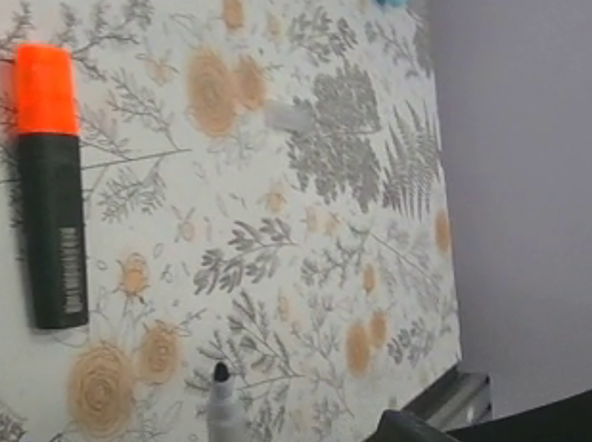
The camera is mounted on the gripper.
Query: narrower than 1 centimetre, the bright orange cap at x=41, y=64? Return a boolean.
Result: False
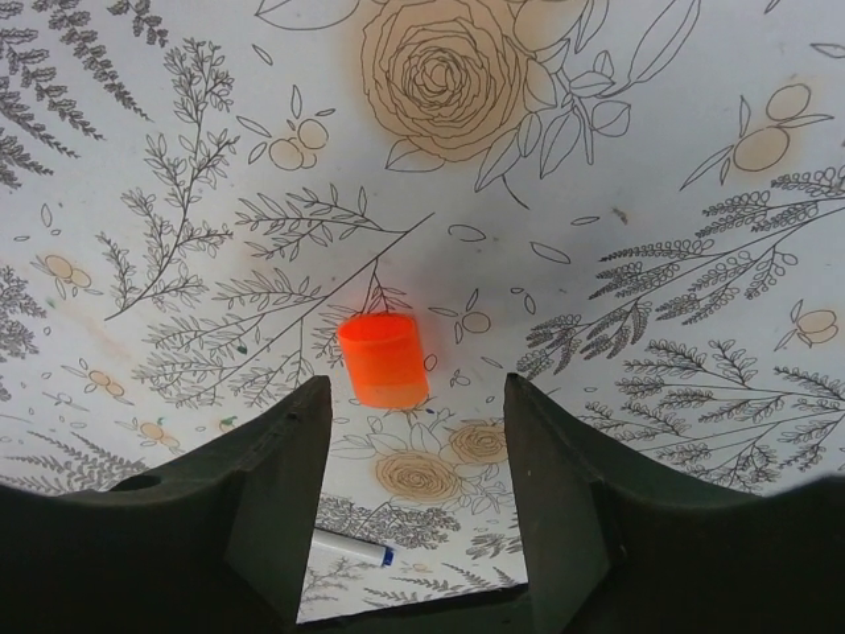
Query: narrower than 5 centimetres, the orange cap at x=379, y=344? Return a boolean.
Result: True
